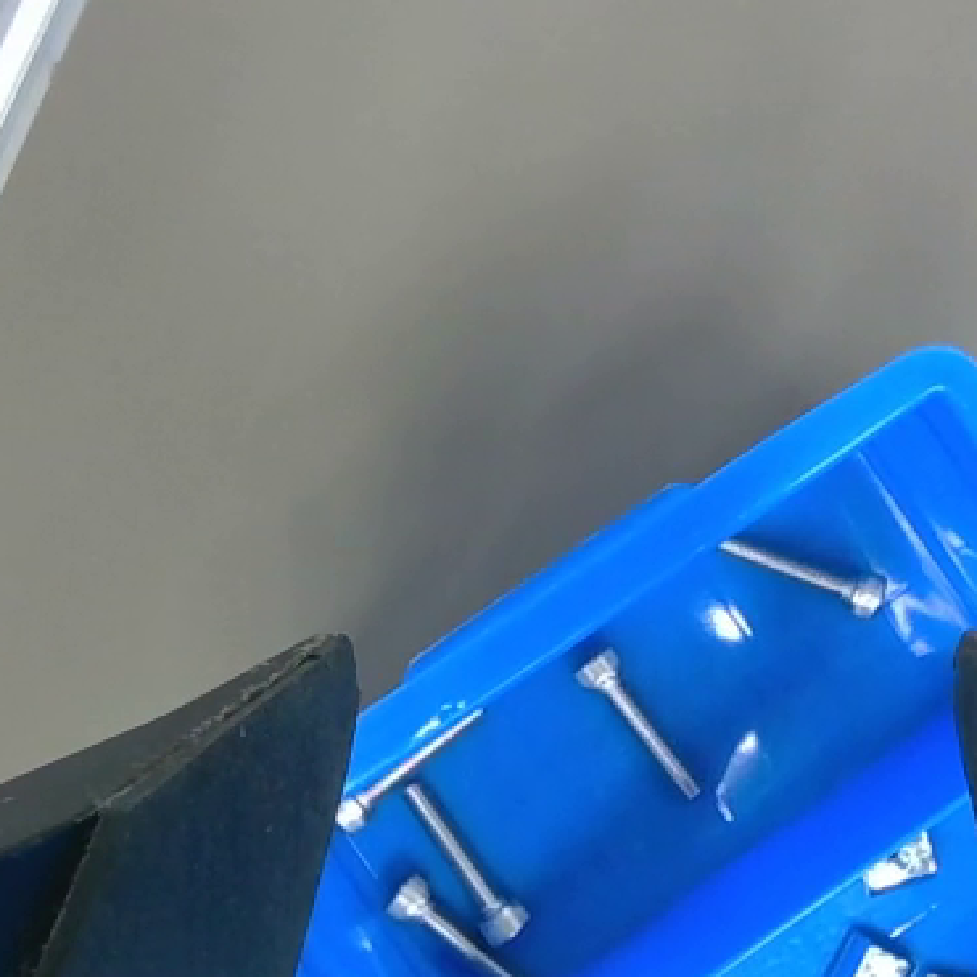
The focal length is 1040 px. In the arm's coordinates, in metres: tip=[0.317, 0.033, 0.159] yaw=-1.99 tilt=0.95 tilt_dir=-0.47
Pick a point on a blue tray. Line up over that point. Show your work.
Blue tray: pixel (664, 896)
Spot straight below the gripper: (623, 633)
Error right in the image ≈ 0.011 m
Error up in the image ≈ -0.072 m
Image right, in the arm's axes = (cos(yaw), sin(yaw)) = (cos(-1.99), sin(-1.99)) = (-0.407, -0.913)
Image up, in the arm's axes = (-sin(yaw), cos(yaw)) = (0.913, -0.407)
Move = error right · image right + error up · image up = 0.011 · (-0.407, -0.913) + (-0.072) · (0.913, -0.407) = (-0.070, 0.019) m
New position = tip + move = (0.317, 0.033) + (-0.070, 0.019) = (0.247, 0.052) m
Distance to move = √((-0.070)² + 0.019²) = 0.073 m
Lined up before moving (within 0.02 m)? 0.073 ≥ 0.02, so no
